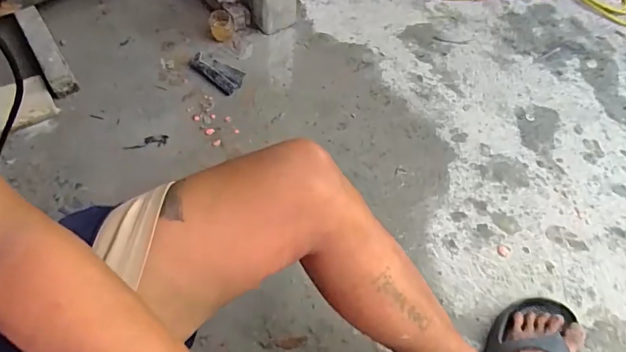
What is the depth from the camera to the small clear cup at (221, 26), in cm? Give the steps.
Edges: (221, 9), (221, 42)
Real size across the line of sight ≈ 8.6 cm
Size in the image = 42 - 9 = 33 px
Focal length ≈ 420 px
Distance from the camera = focal length · real size / size in the image = 420 · 8.6 / 33 = 109.5 cm
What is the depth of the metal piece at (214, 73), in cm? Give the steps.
Edges: (196, 54), (239, 88)
Real size across the line of sight ≈ 13.4 cm
Size in the image = √((239 - 196)² + (88 - 54)²) = 55 px
Distance from the camera = focal length · real size / size in the image = 420 · 13.4 / 55 = 102.3 cm
